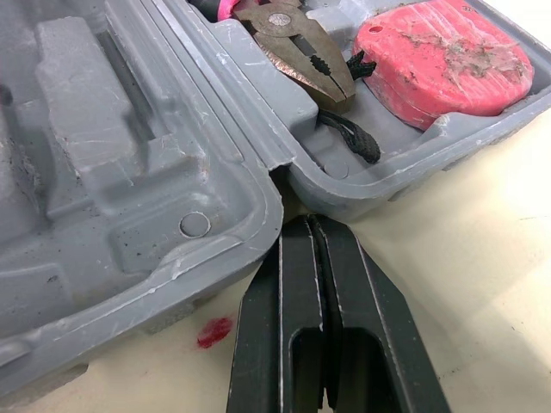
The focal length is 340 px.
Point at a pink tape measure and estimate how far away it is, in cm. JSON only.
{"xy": [442, 47], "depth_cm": 11.6}
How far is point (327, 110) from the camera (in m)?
0.108
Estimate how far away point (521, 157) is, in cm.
12.7
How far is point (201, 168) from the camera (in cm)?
10.2
